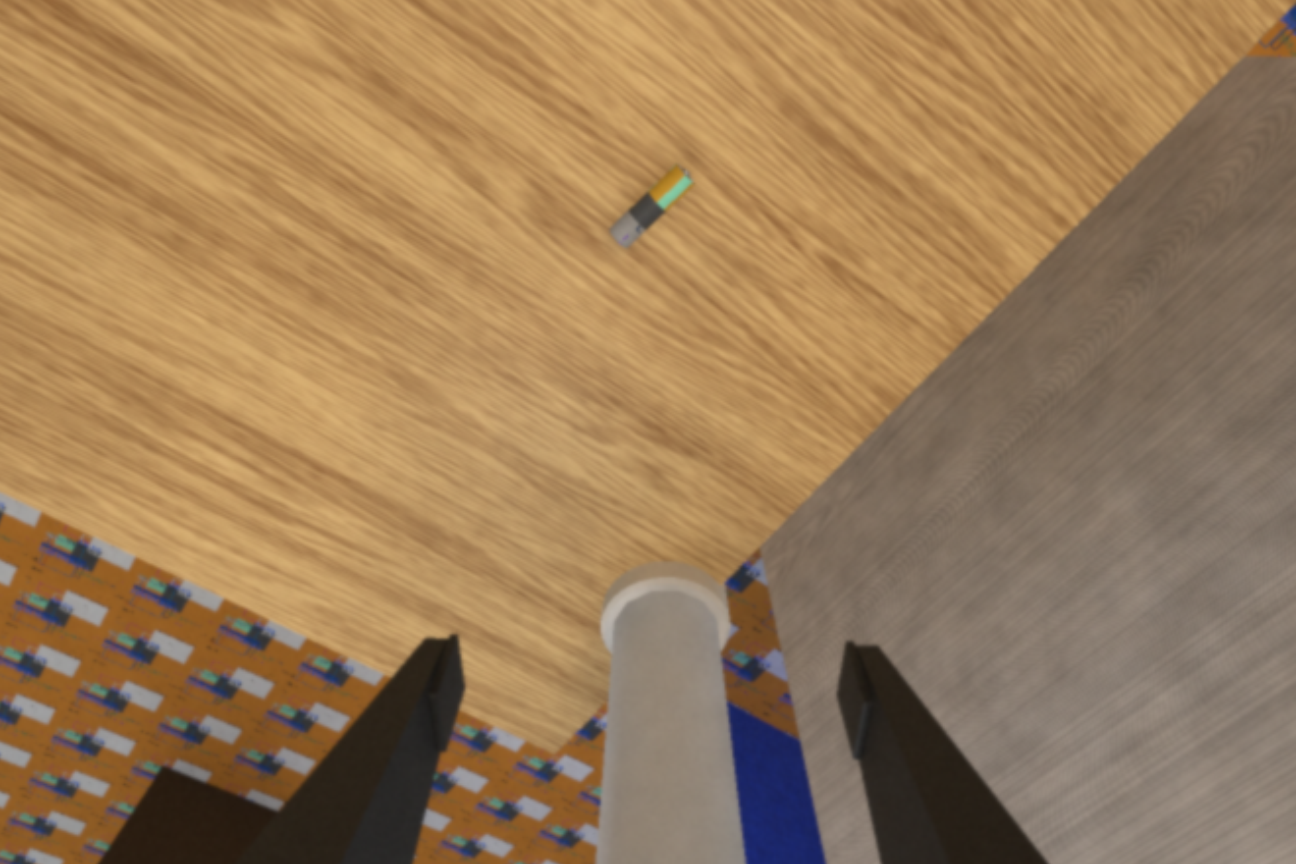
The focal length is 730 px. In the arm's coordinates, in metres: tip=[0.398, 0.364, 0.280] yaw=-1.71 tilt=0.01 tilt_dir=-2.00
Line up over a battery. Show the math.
Battery: pixel (652, 205)
Going straight down, the gripper lands at: (651, 242)
Error right in the picture ≈ 0.000 m
Error up in the picture ≈ 0.023 m
Picture right, in the arm's axes = (cos(yaw), sin(yaw)) = (cos(-1.71), sin(-1.71)) = (-0.139, -0.990)
Picture up, in the arm's axes = (-sin(yaw), cos(yaw)) = (0.990, -0.139)
Move = error right · picture right + error up · picture up = 0.000 · (-0.139, -0.990) + 0.023 · (0.990, -0.139) = (0.023, -0.003) m
Goal = tip + move = (0.398, 0.364) + (0.023, -0.003) = (0.421, 0.361) m
Length of the move = √(0.023² + (-0.003)²) = 0.023 m
Lined up before moving (within 0.02 m)? 0.023 ≥ 0.02, so no
